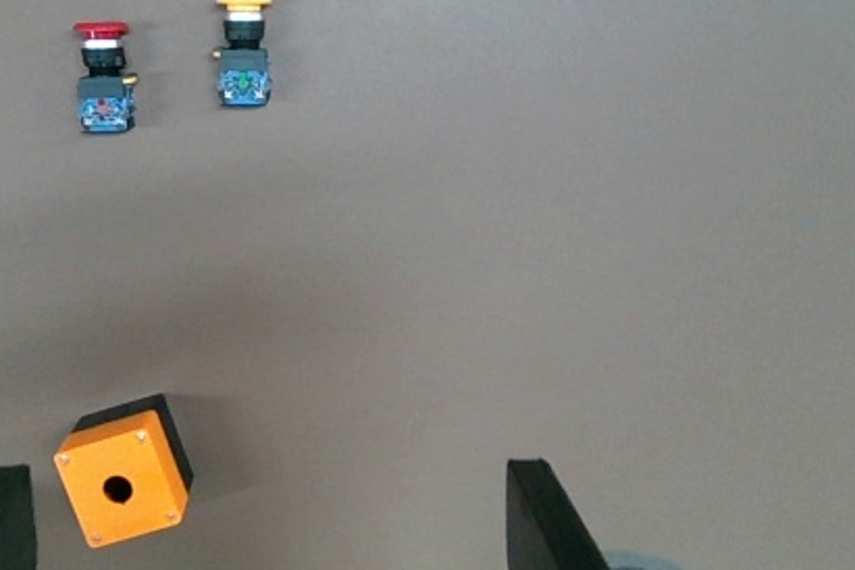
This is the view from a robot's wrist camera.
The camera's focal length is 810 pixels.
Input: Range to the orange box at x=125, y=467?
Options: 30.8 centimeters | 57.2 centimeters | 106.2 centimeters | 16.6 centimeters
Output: 57.2 centimeters
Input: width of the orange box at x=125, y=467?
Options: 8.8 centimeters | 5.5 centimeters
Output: 8.8 centimeters
